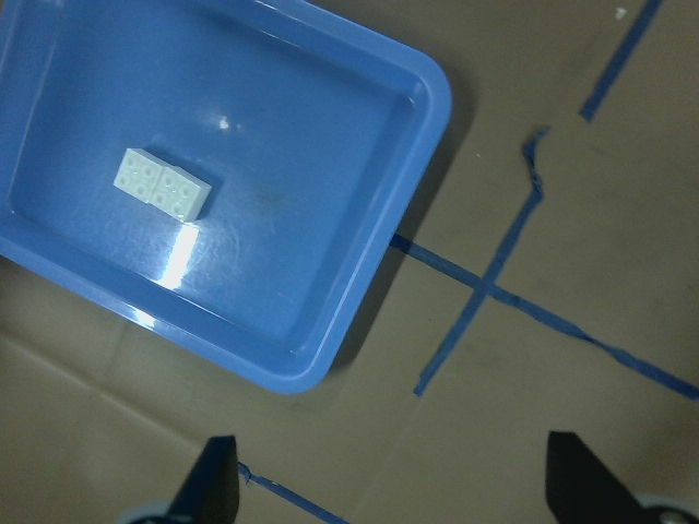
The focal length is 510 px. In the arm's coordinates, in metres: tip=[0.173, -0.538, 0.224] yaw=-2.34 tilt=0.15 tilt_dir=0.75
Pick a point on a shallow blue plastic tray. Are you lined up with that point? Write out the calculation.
Shallow blue plastic tray: pixel (309, 117)
Spot straight below the gripper: (414, 306)
Gap right in the image ≈ -0.077 m
Gap up in the image ≈ 0.143 m
Image right, in the arm's axes = (cos(yaw), sin(yaw)) = (cos(-2.34), sin(-2.34)) = (-0.696, -0.718)
Image up, in the arm's axes = (-sin(yaw), cos(yaw)) = (0.718, -0.696)
Move = gap right × image right + gap up × image up = -0.077 × (-0.696, -0.718) + 0.143 × (0.718, -0.696) = (0.156, -0.044) m
Goal = tip + move = (0.173, -0.538) + (0.156, -0.044) = (0.329, -0.582) m
Distance to move = √(0.156² + (-0.044)²) = 0.162 m
Lined up (within 0.02 m)? 0.162 ≥ 0.02, so no
